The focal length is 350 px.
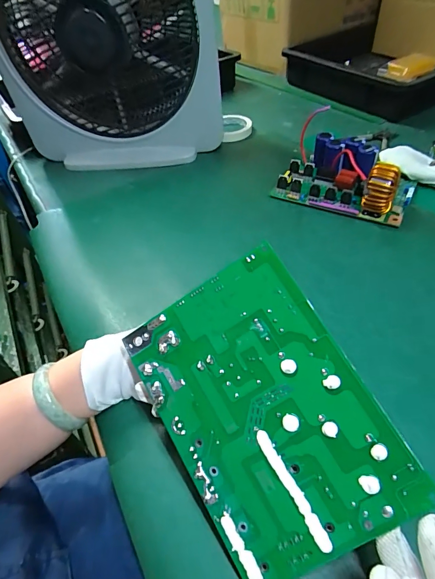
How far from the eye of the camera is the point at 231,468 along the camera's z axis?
24.8cm

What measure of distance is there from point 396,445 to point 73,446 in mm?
620

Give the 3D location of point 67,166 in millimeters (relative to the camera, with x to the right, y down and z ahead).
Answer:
(-292, -240, 689)

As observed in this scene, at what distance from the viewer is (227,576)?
24.9 centimetres

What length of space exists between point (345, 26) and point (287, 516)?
1120 millimetres

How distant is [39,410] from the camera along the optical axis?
31.8cm

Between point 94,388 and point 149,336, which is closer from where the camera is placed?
point 149,336

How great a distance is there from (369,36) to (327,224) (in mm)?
778

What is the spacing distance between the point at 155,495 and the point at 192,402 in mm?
97

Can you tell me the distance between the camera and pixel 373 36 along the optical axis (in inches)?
37.33

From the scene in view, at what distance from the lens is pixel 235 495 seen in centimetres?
24.4

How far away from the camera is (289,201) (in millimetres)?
558

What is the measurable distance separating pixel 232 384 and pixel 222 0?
3.834 ft

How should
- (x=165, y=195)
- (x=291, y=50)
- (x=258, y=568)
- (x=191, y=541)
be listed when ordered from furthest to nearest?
(x=291, y=50), (x=165, y=195), (x=191, y=541), (x=258, y=568)

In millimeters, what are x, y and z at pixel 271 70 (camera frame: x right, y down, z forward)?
(155, -633, 1018)

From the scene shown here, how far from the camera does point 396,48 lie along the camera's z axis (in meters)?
0.938

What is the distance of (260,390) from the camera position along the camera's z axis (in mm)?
250

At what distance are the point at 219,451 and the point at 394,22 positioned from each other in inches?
43.87

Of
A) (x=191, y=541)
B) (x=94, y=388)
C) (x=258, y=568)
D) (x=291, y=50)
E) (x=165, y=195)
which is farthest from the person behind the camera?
(x=291, y=50)

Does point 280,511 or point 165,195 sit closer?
point 280,511

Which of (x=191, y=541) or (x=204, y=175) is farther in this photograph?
(x=204, y=175)

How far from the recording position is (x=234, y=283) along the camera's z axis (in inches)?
10.47

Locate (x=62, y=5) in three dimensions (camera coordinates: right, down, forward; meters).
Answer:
(-0.229, -0.421, 0.523)
